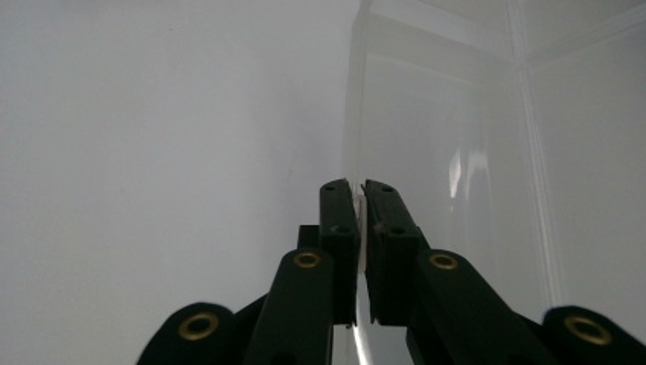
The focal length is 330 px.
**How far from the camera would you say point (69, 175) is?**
Approximately 0.167 m.

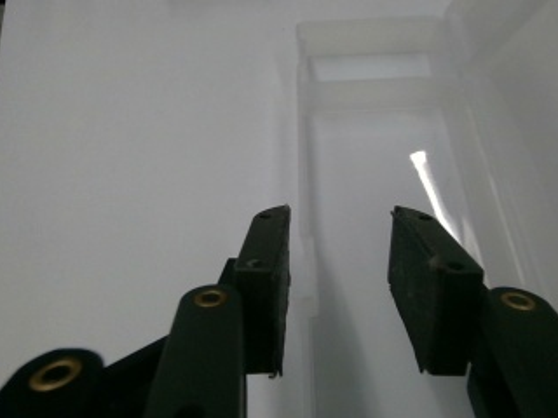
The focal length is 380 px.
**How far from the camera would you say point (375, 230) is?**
Approximately 0.151 m.

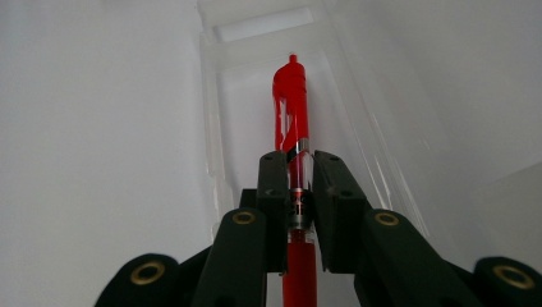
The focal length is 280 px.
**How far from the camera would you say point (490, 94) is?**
Approximately 0.138 m.

